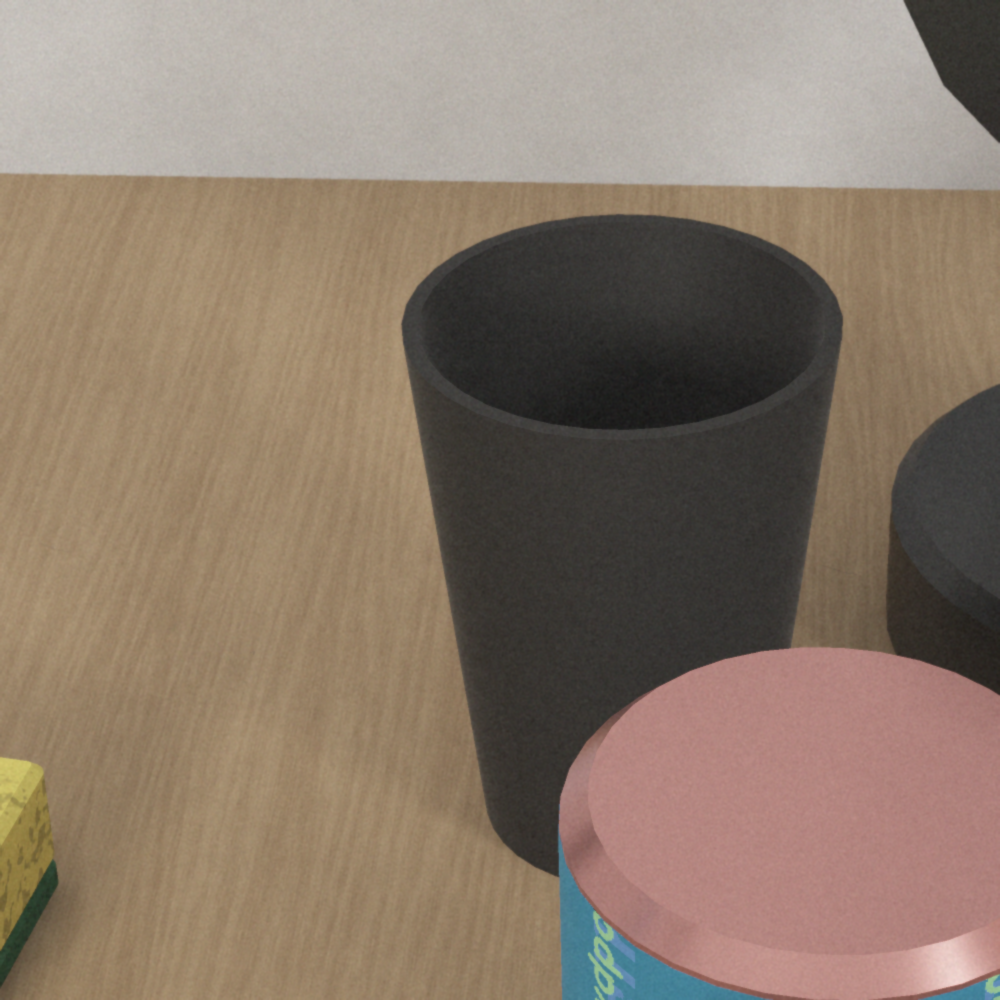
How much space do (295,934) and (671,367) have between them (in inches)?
4.91

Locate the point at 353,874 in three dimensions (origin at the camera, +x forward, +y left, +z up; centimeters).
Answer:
(58.7, 2.7, -7.0)

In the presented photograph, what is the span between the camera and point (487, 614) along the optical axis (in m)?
0.553

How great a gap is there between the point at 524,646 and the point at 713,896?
14.2 centimetres

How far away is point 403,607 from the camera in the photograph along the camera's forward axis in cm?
65.7

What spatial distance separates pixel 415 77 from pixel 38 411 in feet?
0.461

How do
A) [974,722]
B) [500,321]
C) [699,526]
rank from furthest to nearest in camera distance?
[500,321] > [699,526] > [974,722]

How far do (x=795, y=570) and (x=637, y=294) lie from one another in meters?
0.062

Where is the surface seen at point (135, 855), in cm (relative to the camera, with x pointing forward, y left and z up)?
(59.4, 6.8, -6.7)

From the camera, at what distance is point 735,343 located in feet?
1.893

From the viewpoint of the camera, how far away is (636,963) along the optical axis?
1.359 feet

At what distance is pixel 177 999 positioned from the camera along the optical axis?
1.839ft

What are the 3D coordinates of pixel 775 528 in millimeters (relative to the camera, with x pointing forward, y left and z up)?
(540, -47, -5)

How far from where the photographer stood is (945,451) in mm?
637

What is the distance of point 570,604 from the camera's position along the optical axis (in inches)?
21.22

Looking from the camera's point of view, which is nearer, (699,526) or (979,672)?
(699,526)

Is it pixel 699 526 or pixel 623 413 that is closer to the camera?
pixel 699 526

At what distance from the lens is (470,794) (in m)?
0.606

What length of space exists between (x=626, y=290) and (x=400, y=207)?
0.751 ft

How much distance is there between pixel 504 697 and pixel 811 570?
122mm

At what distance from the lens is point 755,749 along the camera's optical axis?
0.439 metres

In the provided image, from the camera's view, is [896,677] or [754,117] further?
[754,117]

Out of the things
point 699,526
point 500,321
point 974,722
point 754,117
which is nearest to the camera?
point 974,722
